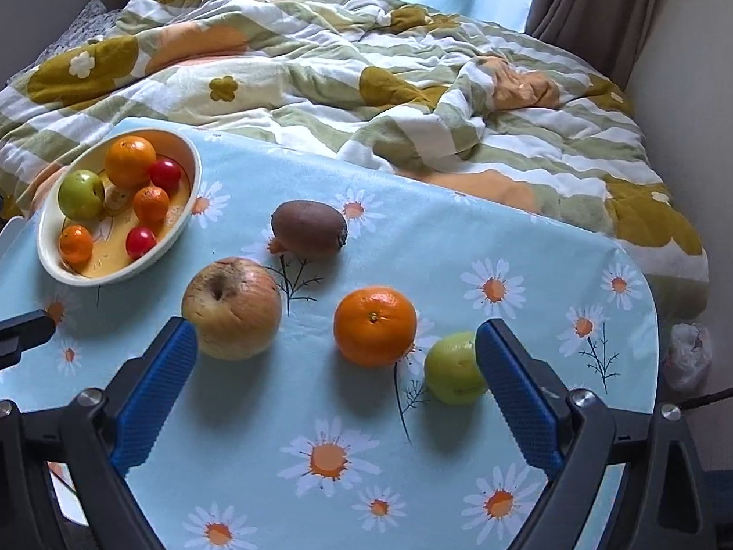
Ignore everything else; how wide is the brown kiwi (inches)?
Roughly 2.4 in.
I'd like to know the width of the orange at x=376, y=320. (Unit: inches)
Roughly 2.2 in.
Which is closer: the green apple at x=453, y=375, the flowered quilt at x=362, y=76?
The green apple.
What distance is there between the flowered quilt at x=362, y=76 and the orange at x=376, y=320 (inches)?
Roughly 23.8 in.
